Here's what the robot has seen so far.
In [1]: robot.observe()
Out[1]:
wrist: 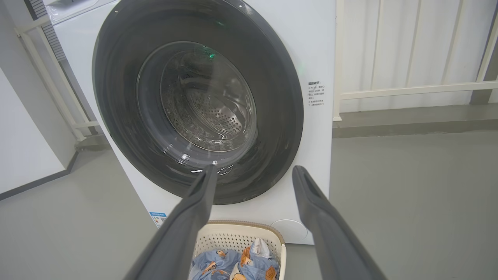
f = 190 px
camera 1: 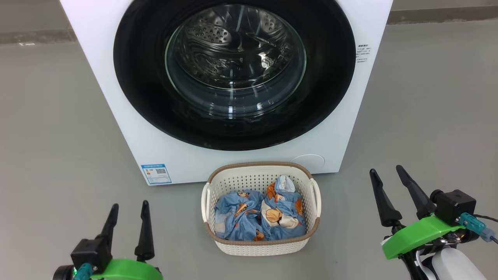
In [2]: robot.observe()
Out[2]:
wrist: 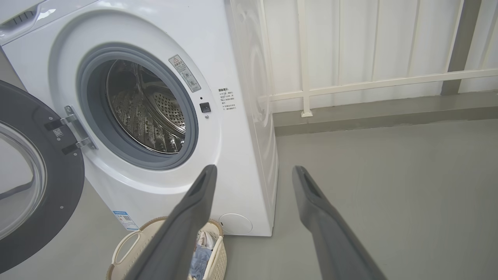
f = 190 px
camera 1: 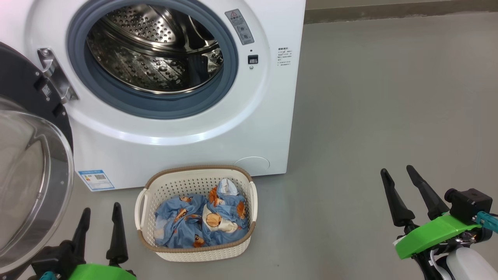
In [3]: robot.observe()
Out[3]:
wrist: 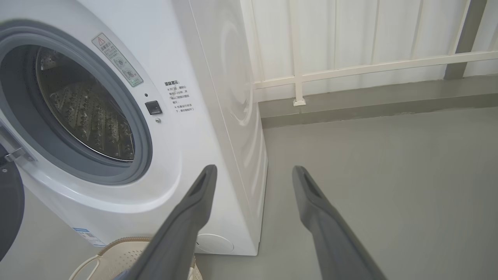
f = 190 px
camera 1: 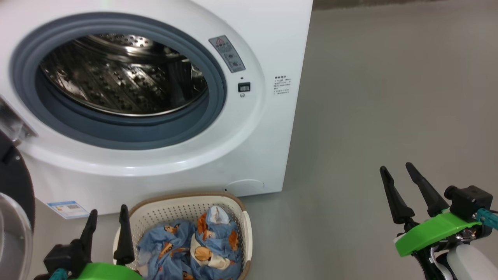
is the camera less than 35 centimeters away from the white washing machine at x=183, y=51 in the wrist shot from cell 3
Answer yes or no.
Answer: Yes
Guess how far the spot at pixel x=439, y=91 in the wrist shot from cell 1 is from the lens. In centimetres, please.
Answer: Roughly 106.4 centimeters.
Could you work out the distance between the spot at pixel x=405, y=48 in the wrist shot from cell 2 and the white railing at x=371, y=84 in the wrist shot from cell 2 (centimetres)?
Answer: Estimated: 23.9 centimeters.
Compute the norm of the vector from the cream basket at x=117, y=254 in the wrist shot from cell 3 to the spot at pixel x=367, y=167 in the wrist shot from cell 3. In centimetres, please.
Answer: Somewhere around 88.8 centimeters.
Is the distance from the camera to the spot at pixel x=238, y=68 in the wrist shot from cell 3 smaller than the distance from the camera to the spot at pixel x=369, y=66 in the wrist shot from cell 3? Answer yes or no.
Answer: Yes
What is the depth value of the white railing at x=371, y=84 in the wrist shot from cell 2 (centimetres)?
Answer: It's roughly 115.1 centimeters from the lens.
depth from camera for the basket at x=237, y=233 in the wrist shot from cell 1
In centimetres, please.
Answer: Depth: 57.8 centimeters.
